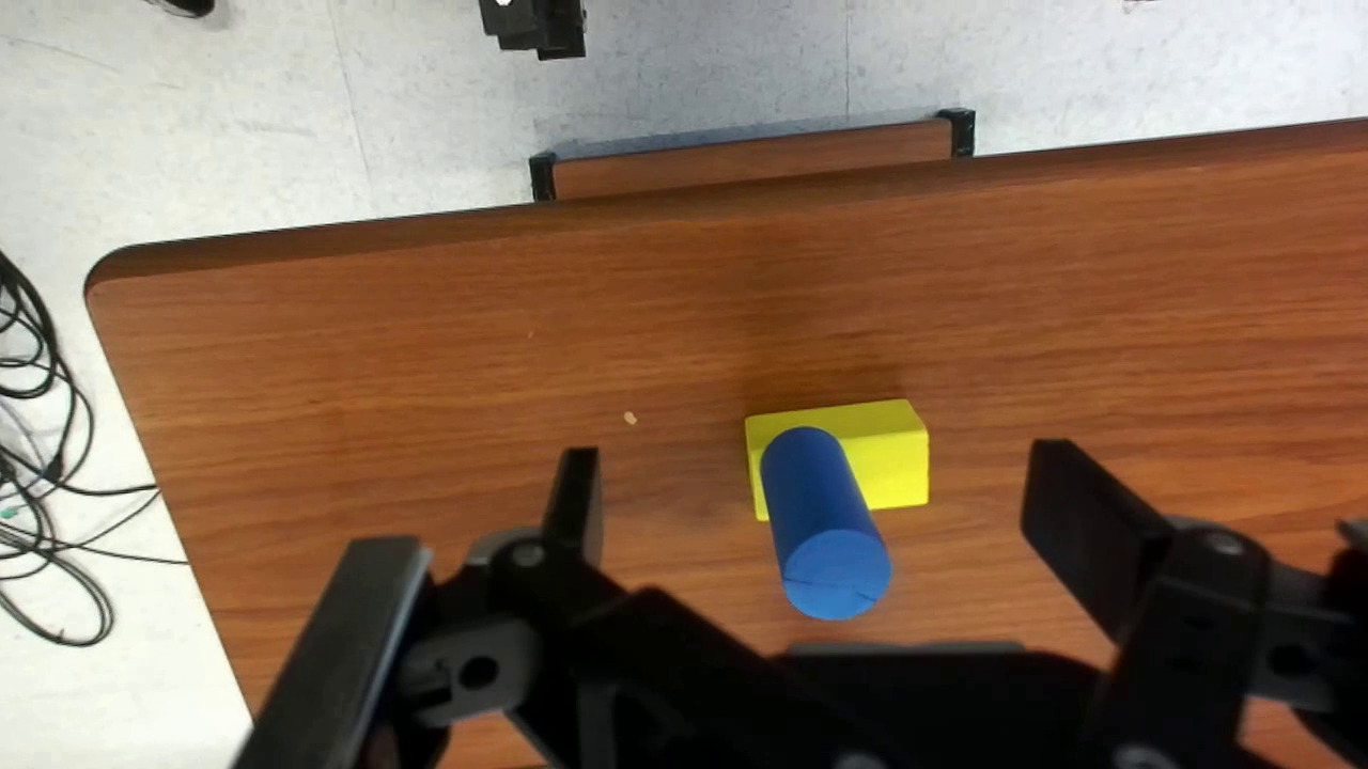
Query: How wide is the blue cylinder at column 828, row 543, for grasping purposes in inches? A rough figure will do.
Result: About 1 in.
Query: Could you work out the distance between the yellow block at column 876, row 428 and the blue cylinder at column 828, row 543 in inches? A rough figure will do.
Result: 3 in or so.
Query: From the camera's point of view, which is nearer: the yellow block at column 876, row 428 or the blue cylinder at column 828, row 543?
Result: The blue cylinder sits closer.
